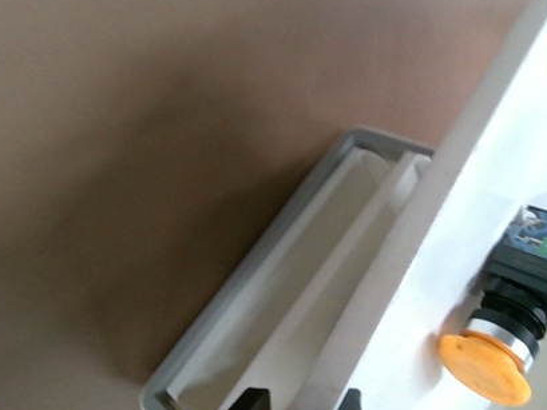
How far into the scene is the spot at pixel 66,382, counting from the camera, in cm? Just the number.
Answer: 36.0
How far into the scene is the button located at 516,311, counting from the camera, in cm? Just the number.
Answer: 22.4
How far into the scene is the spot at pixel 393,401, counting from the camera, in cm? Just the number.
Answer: 22.5
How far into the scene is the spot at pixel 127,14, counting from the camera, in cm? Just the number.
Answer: 29.8
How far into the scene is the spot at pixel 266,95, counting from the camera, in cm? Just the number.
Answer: 38.4
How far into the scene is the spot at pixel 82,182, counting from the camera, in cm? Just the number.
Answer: 31.7
